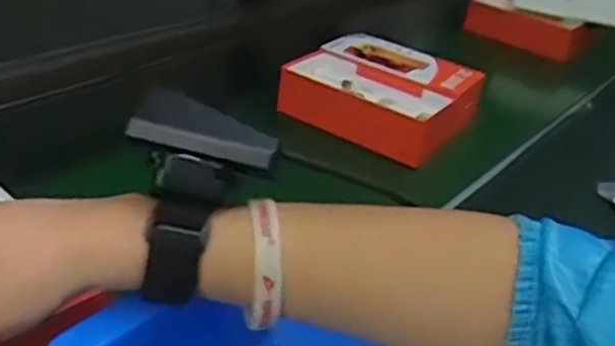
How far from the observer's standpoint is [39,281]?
304 millimetres

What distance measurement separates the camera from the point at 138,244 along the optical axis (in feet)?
0.988

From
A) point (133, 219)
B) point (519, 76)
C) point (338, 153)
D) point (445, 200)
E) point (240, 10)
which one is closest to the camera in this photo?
point (133, 219)

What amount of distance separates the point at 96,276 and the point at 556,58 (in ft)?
3.083

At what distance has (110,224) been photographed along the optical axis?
0.303 metres

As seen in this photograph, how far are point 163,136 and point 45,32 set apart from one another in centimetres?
90.4

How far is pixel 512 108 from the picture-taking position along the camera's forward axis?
111.7 centimetres

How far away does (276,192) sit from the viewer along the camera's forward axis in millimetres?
331

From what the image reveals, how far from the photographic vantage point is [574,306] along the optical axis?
0.923 feet

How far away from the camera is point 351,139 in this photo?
2.353 ft

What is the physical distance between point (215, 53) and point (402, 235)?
1.425 meters

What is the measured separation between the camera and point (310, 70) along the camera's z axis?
2.558ft

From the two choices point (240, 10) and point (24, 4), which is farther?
point (240, 10)

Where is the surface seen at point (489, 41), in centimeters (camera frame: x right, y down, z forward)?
(29.7, -21.4, 110.7)

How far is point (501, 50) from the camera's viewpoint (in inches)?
43.09

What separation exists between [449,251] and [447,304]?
0.080 feet

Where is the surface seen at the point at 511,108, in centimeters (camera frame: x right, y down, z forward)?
(33.8, -10.6, 112.0)

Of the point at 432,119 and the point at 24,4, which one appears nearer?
the point at 432,119

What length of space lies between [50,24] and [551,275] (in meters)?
1.011

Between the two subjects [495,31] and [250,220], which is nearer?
[250,220]

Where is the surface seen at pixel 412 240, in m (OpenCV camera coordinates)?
(0.051, 0.033, 0.331)

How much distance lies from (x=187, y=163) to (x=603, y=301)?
0.611ft

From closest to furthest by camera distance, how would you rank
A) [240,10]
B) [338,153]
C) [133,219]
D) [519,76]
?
[133,219] → [338,153] → [519,76] → [240,10]
